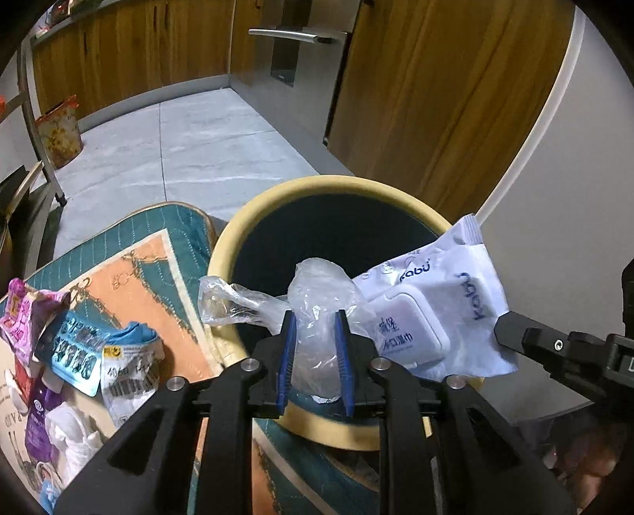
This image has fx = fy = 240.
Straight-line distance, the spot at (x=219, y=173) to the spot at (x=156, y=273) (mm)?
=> about 549 millimetres
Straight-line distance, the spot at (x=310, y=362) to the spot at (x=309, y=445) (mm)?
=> about 78 millimetres
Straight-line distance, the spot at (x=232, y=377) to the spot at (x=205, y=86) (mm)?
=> about 1593 millimetres
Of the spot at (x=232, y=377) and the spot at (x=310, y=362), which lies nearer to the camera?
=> the spot at (x=232, y=377)
